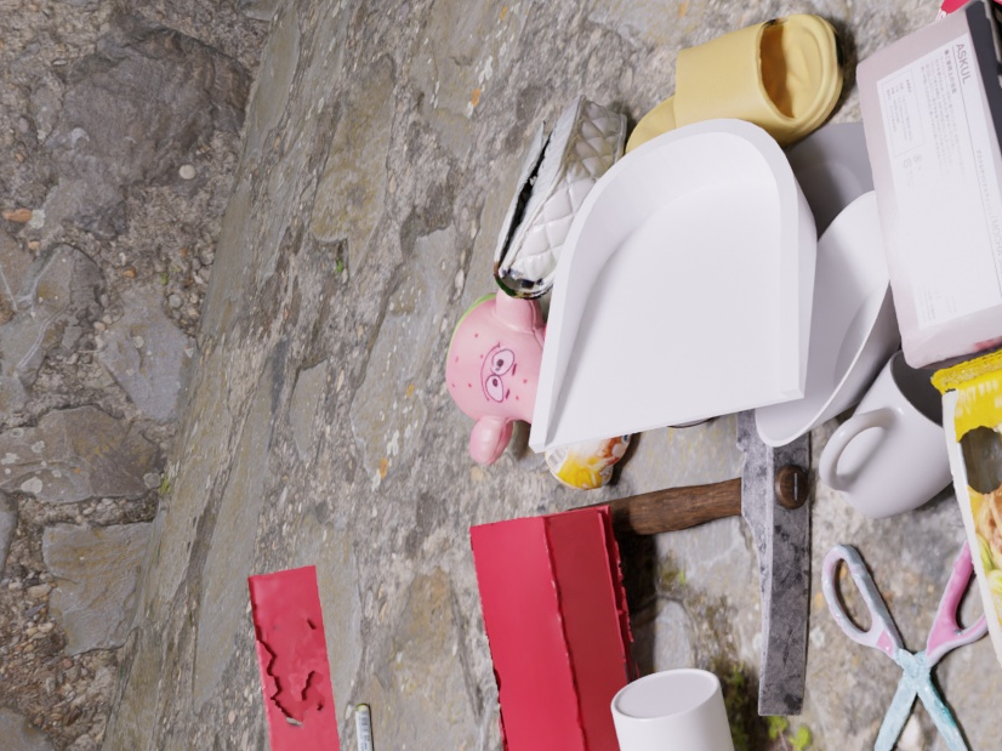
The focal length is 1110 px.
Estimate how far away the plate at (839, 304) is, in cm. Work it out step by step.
Edges: (873, 191), (776, 446)
Actual span across the line of sight: about 17.3 cm
Span in pixels = sqrt((873 - 776)^2 + (446 - 191)^2) = 273 px
Depth = focal length * actual span / span in pixels = 1110 * 17.3 / 273 = 70.3 cm
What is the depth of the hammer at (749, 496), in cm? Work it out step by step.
Edges: (758, 436), (760, 715)
Actual span across the line of sight: about 21.5 cm
Span in pixels = sqrt((760 - 758)^2 + (715 - 436)^2) = 279 px
Depth = focal length * actual span / span in pixels = 1110 * 21.5 / 279 = 85.5 cm
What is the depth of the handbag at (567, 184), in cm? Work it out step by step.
Edges: (601, 104), (502, 290)
Actual span across the line of sight: about 19.4 cm
Span in pixels = sqrt((601 - 502)^2 + (290 - 104)^2) = 211 px
Depth = focal length * actual span / span in pixels = 1110 * 19.4 / 211 = 102.1 cm
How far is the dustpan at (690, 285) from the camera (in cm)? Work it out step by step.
Edges: (673, 129), (673, 427)
Actual span across the line of sight: about 20.8 cm
Span in pixels = 427 - 129 = 298 px
Depth = focal length * actual span / span in pixels = 1110 * 20.8 / 298 = 77.5 cm
